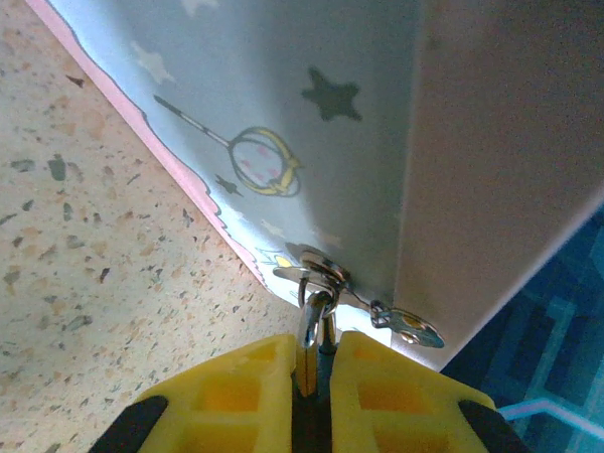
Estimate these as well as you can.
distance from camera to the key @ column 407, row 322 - 9.3 cm
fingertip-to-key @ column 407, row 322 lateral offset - 2.3 cm to the right
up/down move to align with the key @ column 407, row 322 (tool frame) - 0.7 cm up
